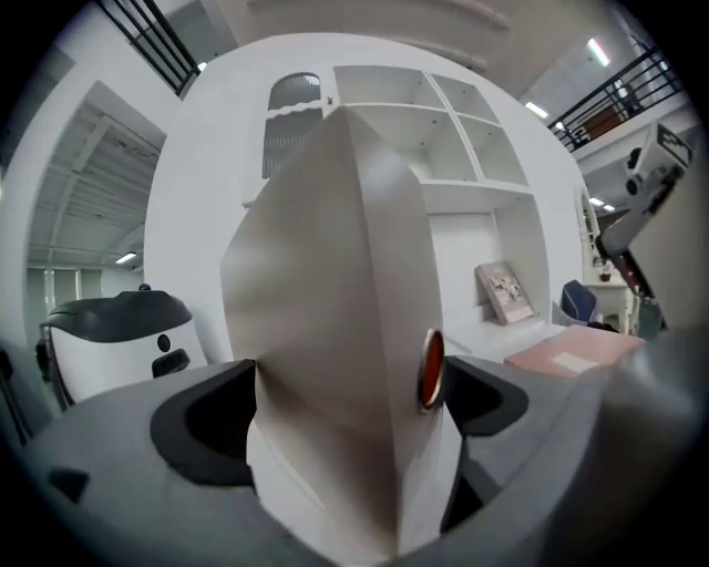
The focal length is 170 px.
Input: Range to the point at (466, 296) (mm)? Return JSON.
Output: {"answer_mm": 647}
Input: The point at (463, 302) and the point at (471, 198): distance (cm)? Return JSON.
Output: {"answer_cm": 42.3}
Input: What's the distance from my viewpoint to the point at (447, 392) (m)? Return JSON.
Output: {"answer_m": 0.068}
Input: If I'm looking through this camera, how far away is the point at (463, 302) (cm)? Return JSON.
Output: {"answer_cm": 64.6}
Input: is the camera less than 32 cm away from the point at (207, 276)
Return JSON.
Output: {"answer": false}
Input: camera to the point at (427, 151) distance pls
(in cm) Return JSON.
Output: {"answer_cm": 62.2}
